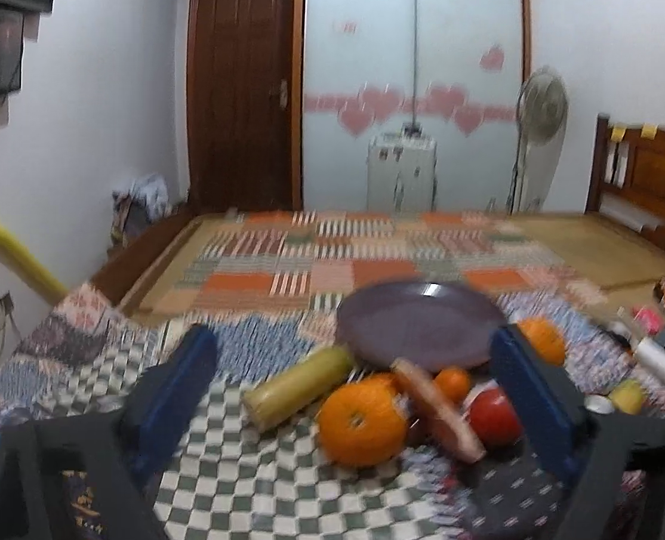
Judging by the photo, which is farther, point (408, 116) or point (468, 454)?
point (408, 116)

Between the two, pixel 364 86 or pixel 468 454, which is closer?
pixel 468 454

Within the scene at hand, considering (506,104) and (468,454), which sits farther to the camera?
(506,104)

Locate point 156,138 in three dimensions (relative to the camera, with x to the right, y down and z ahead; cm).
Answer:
(-125.6, -88.1, 224.5)

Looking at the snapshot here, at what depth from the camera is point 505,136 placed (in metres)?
2.119

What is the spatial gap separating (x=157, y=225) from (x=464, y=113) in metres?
1.918

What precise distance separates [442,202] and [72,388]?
7.544 feet

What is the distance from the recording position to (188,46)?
2322 mm

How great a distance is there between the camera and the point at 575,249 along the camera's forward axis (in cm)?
110.8

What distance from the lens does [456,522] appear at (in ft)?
0.614

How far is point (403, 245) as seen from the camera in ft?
3.848

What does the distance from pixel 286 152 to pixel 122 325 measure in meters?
2.333

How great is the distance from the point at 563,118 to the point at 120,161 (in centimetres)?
254.8

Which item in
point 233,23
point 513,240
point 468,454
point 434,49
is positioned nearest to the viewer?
point 468,454

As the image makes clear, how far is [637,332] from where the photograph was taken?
0.628 m

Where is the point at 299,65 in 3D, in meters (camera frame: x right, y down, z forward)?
(-0.206, -1.178, 1.897)

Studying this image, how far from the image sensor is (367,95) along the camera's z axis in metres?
2.032

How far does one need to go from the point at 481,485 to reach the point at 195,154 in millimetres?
2958

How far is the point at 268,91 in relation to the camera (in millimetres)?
2502

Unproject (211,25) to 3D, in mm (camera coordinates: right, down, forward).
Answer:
(-979, -1843, 2266)

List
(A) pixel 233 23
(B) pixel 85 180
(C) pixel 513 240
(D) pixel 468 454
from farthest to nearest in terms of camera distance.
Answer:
1. (A) pixel 233 23
2. (B) pixel 85 180
3. (C) pixel 513 240
4. (D) pixel 468 454

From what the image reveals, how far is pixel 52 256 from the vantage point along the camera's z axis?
1.210 meters

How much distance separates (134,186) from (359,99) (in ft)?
4.599
